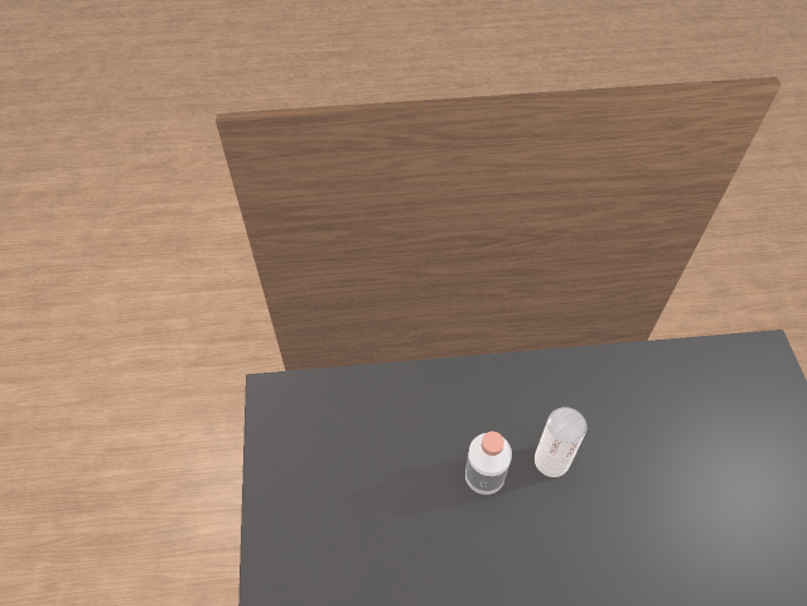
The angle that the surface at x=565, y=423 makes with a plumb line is 90°.
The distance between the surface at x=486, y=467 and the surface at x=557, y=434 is 10.8 cm.
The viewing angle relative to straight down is 34°.
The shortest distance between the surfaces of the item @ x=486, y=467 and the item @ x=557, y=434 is 4.8 cm.
